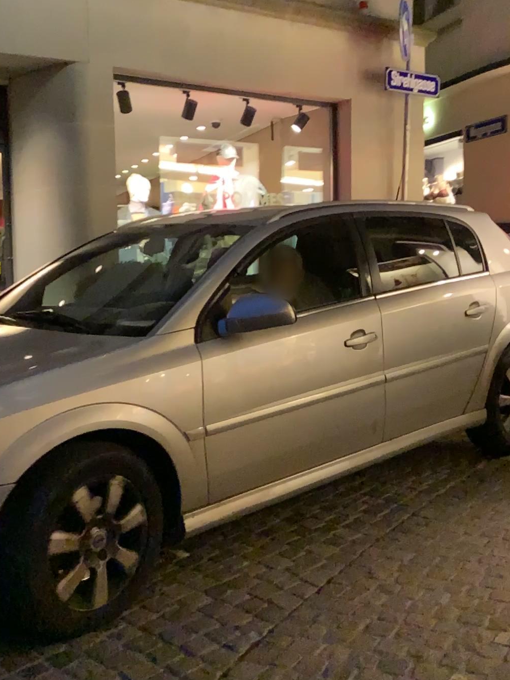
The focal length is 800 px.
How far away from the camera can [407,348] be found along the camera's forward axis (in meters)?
3.82

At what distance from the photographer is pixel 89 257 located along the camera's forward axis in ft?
12.9

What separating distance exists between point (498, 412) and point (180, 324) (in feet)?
7.51

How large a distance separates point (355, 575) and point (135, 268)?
1558 mm

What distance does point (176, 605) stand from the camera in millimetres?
2821

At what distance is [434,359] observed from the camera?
12.9 ft

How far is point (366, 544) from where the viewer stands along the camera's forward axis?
10.9 feet

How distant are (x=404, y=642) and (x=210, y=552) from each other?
98cm

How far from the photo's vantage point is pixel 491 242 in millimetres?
4838

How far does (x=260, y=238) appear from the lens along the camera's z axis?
3.33 metres

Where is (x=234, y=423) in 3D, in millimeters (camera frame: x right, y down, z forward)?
(-81, 317, 3075)

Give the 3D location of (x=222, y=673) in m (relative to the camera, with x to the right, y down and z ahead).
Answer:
(-0.09, 0.97, 2.39)

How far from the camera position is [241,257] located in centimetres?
323

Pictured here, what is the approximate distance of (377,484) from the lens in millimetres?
4074

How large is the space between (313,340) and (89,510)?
118cm

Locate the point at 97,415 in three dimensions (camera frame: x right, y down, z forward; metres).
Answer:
(-0.52, 0.25, 2.65)

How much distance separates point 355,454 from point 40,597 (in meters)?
1.59
